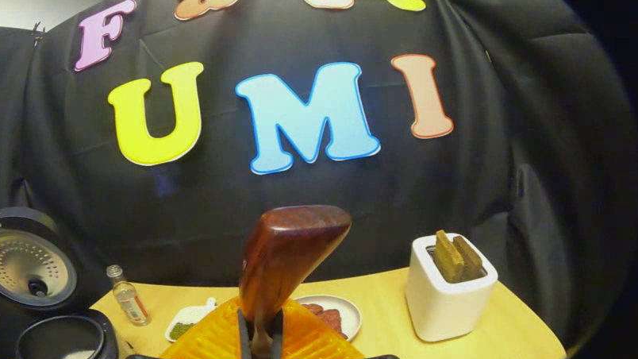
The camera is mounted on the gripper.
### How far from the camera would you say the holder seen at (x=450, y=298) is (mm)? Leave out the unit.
333

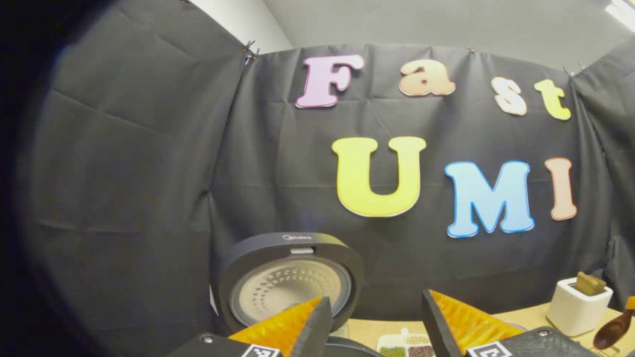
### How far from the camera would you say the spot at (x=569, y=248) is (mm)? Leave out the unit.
493

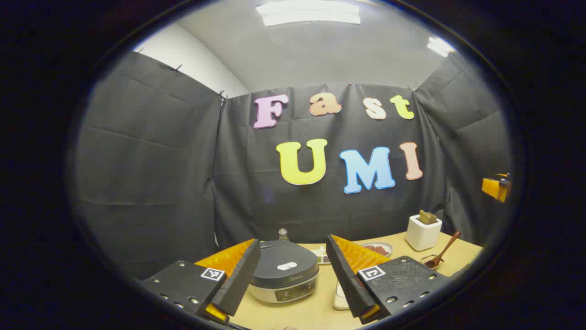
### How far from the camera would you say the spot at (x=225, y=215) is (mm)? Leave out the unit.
960

